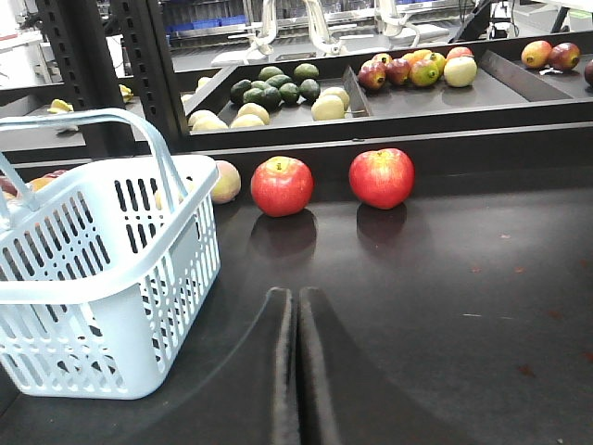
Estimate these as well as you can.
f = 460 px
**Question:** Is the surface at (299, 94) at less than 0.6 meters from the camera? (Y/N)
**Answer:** N

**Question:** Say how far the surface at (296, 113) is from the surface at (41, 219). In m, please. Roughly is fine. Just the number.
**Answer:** 0.81

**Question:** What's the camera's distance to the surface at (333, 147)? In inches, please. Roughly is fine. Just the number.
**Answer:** 31

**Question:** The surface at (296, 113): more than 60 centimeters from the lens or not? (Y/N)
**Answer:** Y

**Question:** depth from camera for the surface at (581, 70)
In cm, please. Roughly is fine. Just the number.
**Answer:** 126

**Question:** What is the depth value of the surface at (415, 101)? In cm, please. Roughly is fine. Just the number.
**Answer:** 119

